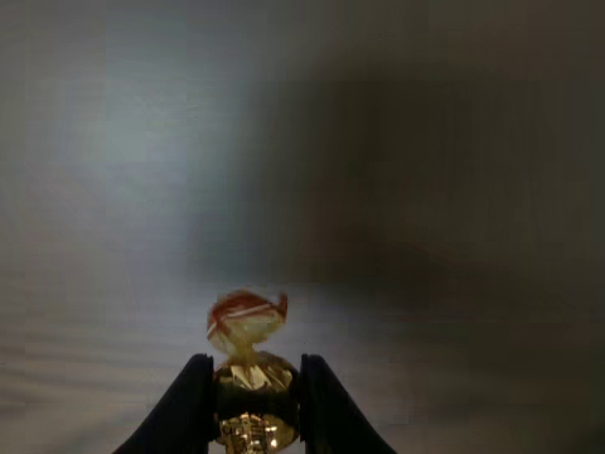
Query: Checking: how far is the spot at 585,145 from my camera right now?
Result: 150 mm.
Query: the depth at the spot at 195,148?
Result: 143 mm.
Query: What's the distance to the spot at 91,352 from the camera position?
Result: 159 mm.
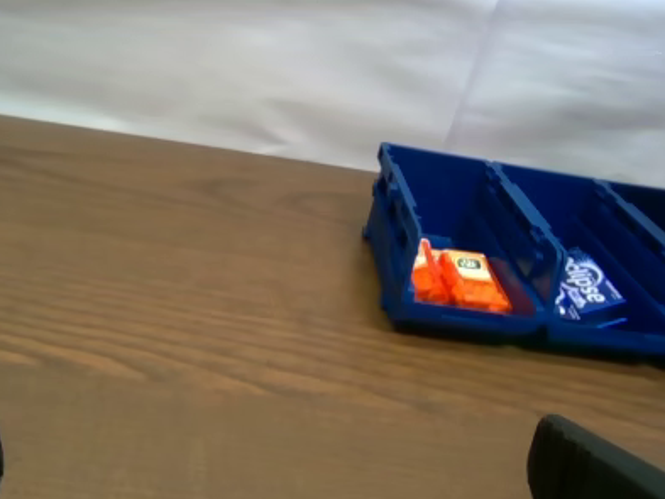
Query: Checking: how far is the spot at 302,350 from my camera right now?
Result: 360 mm.
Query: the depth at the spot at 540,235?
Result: 395 mm.
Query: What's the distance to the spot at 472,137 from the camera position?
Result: 617 mm.
